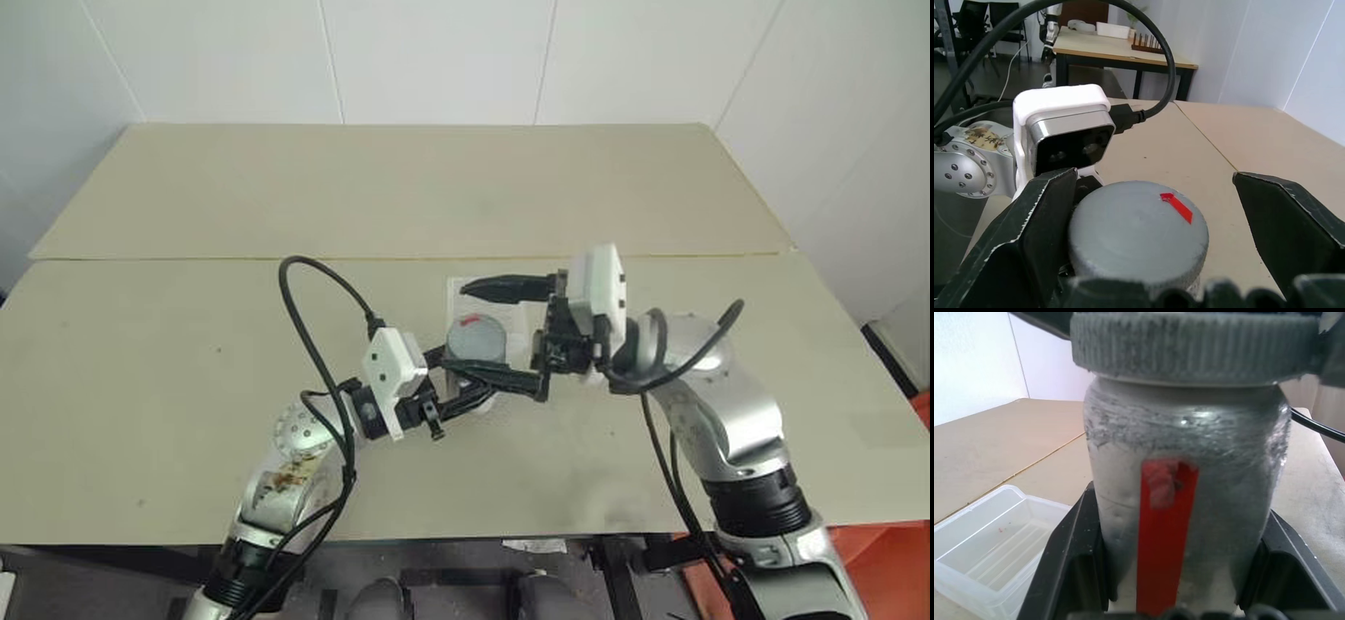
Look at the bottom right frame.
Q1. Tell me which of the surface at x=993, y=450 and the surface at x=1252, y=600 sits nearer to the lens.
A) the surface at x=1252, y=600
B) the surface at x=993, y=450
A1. A

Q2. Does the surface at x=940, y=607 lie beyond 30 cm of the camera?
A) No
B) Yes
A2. A

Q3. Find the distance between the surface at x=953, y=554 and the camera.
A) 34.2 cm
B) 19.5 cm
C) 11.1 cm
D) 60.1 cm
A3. B

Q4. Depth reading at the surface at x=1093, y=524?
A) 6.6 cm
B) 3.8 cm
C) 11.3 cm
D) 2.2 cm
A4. A

